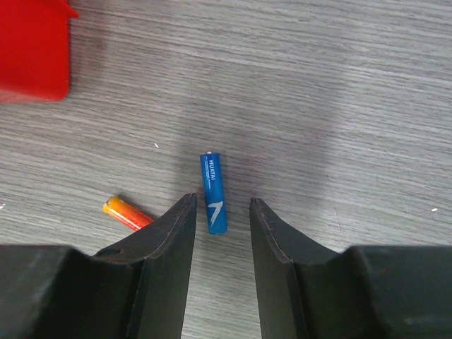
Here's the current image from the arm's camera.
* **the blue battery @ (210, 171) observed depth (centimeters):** 14.2
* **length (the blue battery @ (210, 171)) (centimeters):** 4.3
